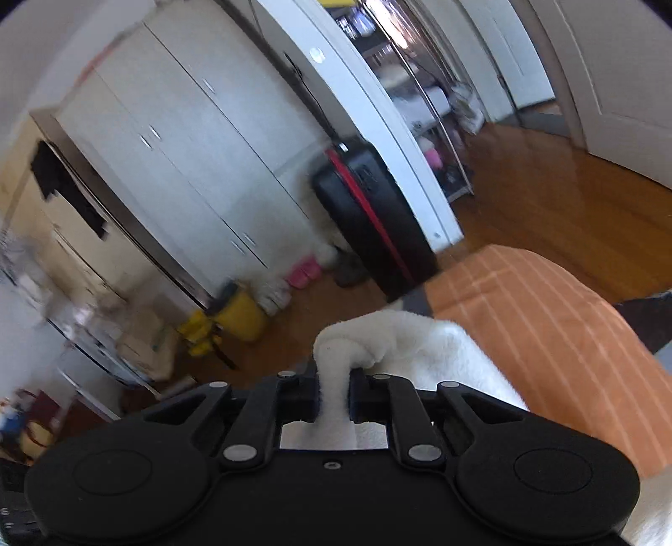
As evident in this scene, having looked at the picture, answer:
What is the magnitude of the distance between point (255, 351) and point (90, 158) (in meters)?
1.388

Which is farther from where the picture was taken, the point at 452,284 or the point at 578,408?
the point at 452,284

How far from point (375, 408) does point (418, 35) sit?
246.0 centimetres

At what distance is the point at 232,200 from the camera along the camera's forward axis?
1513mm

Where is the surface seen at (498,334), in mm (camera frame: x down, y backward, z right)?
(31, -217, 129)

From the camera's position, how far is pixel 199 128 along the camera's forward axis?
4.268ft

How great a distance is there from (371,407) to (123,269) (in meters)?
2.016

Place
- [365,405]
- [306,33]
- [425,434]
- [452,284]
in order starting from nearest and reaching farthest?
[425,434] < [365,405] < [452,284] < [306,33]

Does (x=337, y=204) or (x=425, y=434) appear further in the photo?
(x=337, y=204)

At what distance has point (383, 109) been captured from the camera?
0.876m

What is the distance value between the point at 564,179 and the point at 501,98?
4.179 feet

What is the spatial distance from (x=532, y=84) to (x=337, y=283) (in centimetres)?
196.1

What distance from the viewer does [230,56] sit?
117.1cm

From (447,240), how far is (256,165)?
995mm

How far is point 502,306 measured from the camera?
23.2cm

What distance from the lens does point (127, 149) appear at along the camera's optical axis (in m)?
1.235

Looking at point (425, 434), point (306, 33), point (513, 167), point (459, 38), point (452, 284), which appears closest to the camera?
point (425, 434)

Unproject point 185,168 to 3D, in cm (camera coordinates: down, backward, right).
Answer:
(-63.4, -137.3, -73.2)

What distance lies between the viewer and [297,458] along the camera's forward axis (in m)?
0.062

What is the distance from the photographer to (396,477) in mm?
55

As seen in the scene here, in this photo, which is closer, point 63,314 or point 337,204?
point 337,204

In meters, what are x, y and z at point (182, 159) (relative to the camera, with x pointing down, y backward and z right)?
(-0.677, -1.347, -0.744)

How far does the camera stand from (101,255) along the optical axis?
1556 mm
